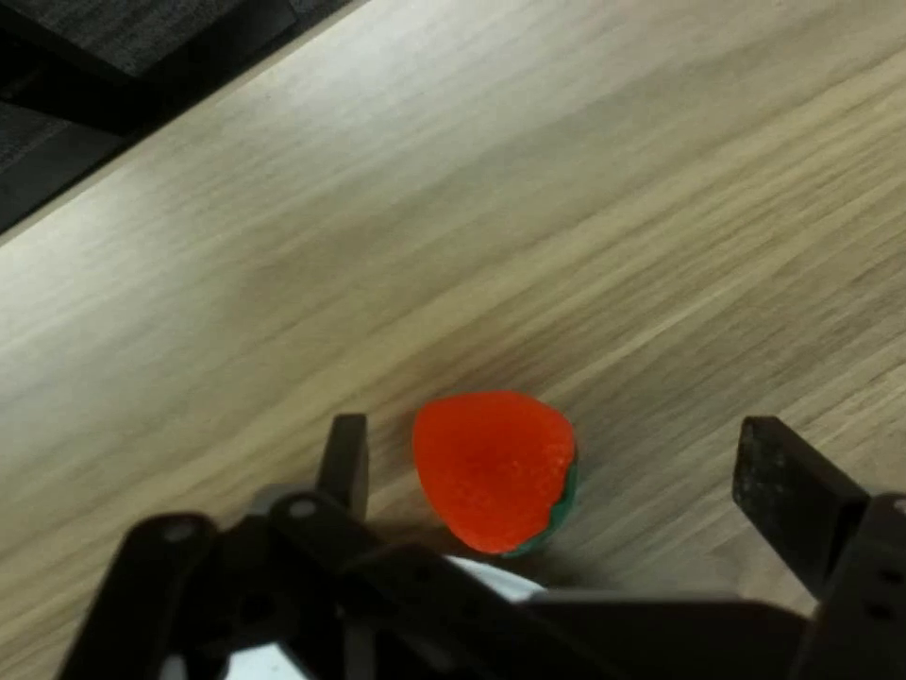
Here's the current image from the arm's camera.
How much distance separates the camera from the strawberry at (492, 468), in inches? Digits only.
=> 7.1
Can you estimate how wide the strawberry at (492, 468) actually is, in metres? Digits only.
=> 0.042
